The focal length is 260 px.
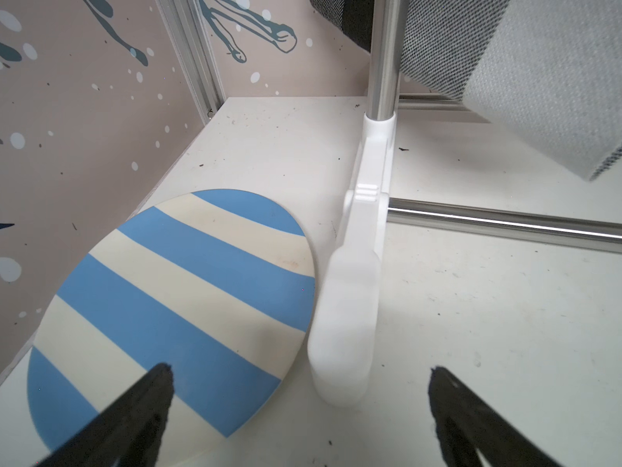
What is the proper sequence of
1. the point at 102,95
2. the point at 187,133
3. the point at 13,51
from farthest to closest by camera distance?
the point at 187,133
the point at 102,95
the point at 13,51

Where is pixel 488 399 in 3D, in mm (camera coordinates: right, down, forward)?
(96, 84, 147)

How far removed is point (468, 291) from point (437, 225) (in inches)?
2.27

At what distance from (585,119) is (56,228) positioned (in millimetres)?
418

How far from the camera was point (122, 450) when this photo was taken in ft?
0.232

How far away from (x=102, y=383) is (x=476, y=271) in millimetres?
259

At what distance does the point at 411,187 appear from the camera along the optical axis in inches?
9.93

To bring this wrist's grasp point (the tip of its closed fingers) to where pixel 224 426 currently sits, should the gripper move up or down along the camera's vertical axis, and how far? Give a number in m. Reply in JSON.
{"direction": "down", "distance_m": 0.050}

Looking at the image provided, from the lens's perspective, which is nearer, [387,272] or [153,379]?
[153,379]

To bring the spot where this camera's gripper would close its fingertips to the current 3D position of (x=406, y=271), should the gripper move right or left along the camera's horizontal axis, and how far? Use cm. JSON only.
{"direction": "right", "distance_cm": 7.4}

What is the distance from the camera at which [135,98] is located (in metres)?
0.322

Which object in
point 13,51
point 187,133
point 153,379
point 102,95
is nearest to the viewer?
point 153,379

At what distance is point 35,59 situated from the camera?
8.71 inches

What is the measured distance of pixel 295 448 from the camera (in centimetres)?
13.8

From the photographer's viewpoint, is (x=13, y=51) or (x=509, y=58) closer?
(x=509, y=58)

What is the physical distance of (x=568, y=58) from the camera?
0.449ft

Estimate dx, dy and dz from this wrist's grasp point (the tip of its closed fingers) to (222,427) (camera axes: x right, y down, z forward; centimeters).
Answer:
(-4.5, 5.0, 4.7)

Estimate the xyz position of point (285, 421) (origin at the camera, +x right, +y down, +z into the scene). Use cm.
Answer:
(-1.4, 9.6, 14.5)

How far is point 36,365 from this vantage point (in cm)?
16.9

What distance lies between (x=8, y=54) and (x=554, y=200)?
0.471m

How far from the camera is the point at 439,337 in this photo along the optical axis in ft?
0.550

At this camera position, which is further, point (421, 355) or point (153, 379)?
point (421, 355)

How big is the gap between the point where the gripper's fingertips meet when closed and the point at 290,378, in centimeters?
6.9

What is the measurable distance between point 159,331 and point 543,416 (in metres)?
0.229

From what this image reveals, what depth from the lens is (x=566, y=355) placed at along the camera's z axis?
0.514 feet

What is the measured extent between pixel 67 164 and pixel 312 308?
0.931 ft

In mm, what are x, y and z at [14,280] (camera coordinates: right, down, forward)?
(-265, 39, 225)
